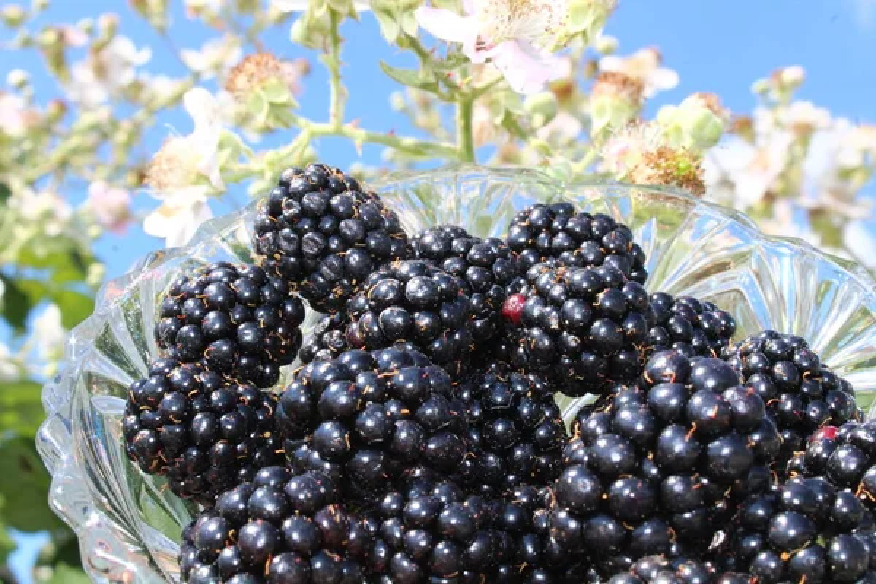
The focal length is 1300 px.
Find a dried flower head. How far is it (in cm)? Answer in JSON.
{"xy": [651, 159], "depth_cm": 22.0}
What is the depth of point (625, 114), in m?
0.23
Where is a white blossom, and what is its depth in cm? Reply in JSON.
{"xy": [187, 173], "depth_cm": 22.2}
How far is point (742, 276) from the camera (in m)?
0.21
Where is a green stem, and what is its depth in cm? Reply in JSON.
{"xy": [335, 72], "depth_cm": 21.7}
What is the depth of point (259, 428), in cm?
17.5
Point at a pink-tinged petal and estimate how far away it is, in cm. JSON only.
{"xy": [526, 66], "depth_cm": 20.4}
